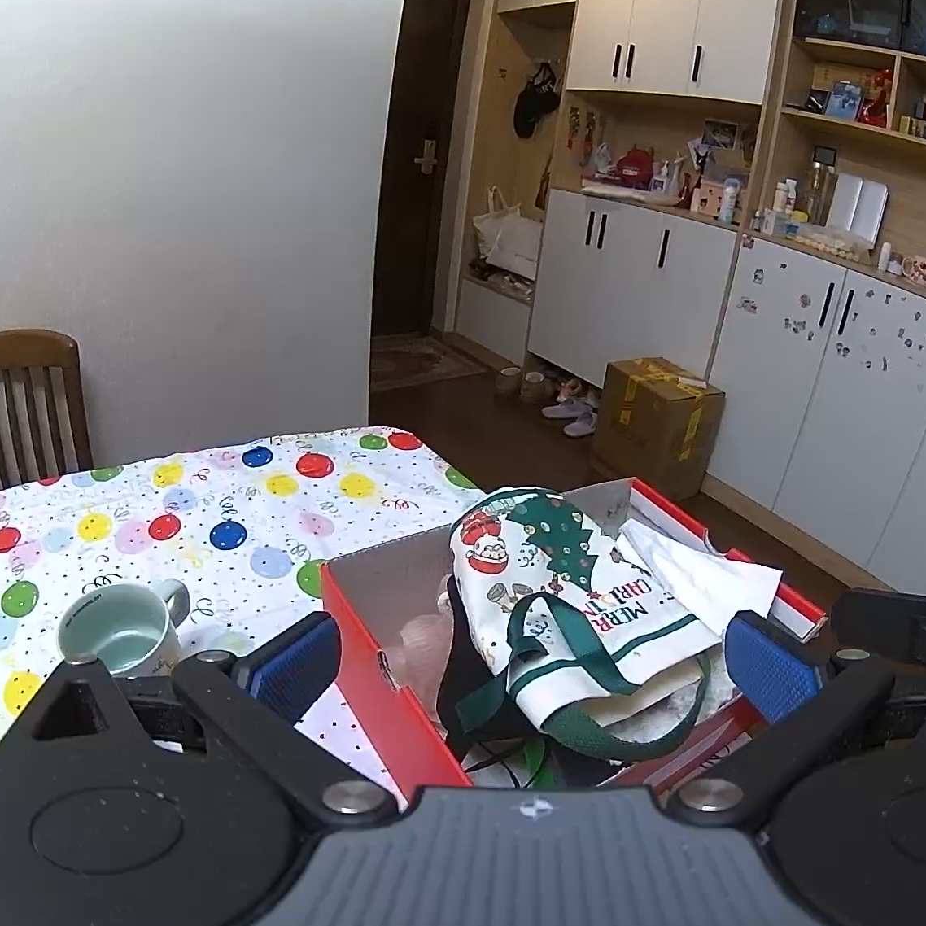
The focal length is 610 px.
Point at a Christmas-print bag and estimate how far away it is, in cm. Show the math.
Pixel: (582, 639)
Endpoints: (461, 601), (706, 651)
Span in the image = √((706 - 461)² + (651 - 601)²) = 250 px
Physical span ≈ 14.4 cm
Distance from the camera = focal length · physical span / span in the image = 610 · 14.4 / 250 = 35.1 cm
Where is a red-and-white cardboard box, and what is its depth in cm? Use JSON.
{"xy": [374, 588], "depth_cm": 40.8}
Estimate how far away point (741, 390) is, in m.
2.053
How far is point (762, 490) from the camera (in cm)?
207.0
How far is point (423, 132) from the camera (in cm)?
284.5
